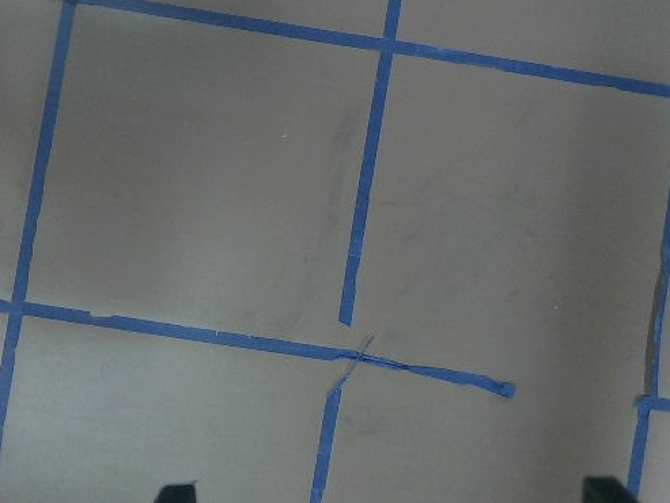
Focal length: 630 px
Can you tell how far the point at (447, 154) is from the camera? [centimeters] around 48.4 centimeters
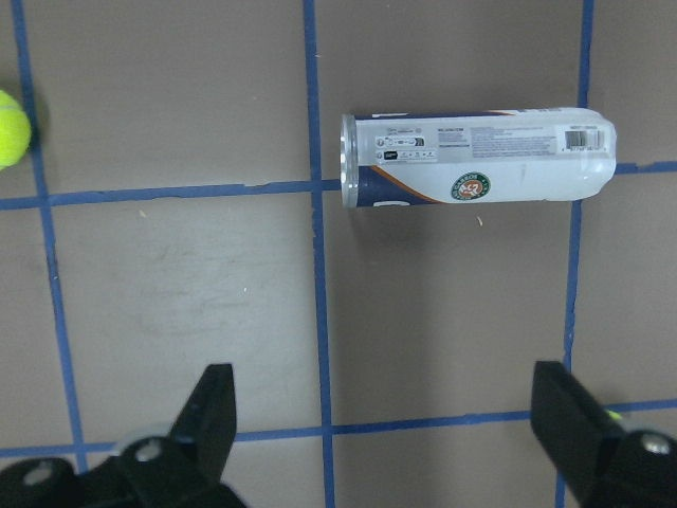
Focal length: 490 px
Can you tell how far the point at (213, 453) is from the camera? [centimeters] around 11.6 centimeters
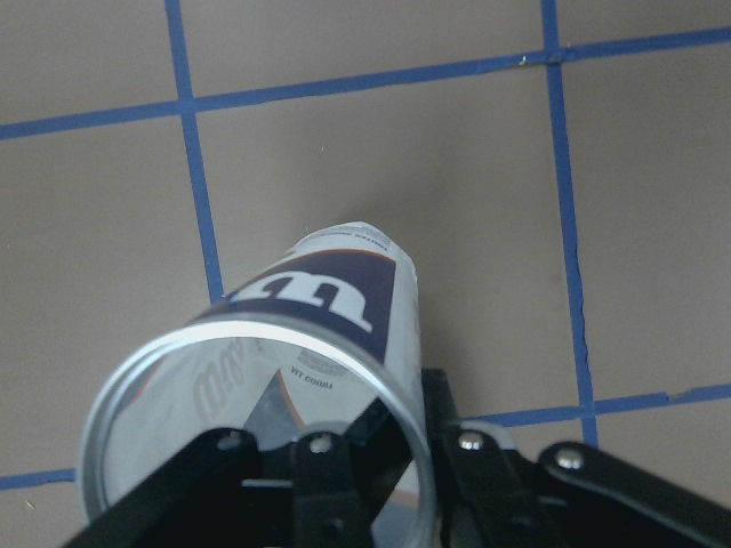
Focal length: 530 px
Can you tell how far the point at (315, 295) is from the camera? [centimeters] around 15.2 centimeters
